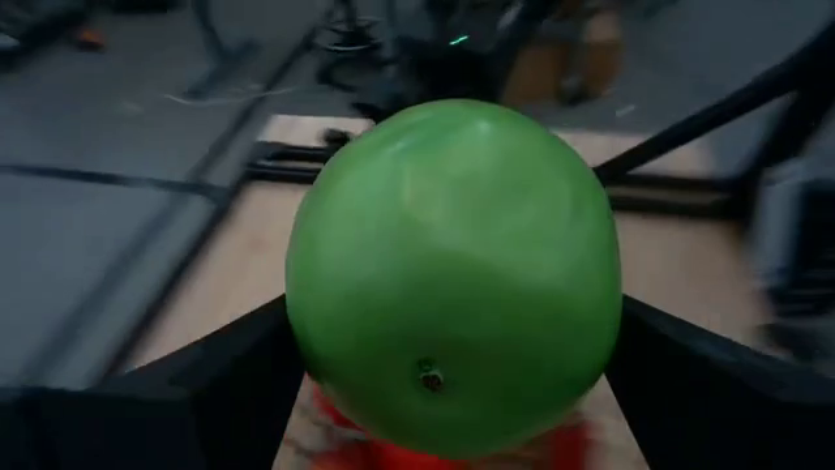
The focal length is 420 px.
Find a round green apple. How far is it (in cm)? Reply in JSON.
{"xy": [453, 268], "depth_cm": 7.1}
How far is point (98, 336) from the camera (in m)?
1.55
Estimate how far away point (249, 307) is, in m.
0.53
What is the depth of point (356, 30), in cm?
262.4
